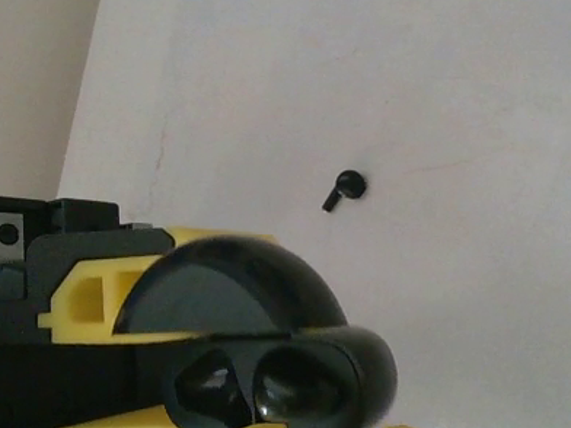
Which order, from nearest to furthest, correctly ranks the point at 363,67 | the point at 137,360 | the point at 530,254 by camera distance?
the point at 137,360
the point at 530,254
the point at 363,67

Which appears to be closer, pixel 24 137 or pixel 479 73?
pixel 479 73

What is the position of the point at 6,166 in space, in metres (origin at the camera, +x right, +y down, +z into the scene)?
(-0.314, -0.053, 0.672)

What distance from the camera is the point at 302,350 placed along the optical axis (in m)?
0.100

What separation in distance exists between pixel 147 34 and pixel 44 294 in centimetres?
43.4

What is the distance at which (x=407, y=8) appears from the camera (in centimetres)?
31.0

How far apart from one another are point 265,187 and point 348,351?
0.940 ft

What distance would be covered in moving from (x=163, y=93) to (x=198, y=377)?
1.346 feet

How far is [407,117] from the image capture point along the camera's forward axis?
0.300m

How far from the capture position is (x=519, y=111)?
0.253 metres

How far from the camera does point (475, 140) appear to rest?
0.880 ft

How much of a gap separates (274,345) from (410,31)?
0.806 ft

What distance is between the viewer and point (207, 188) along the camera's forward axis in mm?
431

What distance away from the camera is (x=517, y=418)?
0.772ft

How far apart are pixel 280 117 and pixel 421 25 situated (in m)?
0.113

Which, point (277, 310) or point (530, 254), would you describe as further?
point (530, 254)

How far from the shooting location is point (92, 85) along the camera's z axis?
609mm

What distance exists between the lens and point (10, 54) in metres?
0.646

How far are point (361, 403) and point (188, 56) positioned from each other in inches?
16.45

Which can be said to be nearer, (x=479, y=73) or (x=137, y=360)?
(x=137, y=360)

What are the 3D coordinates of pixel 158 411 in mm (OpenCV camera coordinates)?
(-31, 48, 139)

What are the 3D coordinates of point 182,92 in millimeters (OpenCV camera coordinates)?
(-82, -97, 473)

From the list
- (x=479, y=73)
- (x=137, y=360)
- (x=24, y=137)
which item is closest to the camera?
(x=137, y=360)
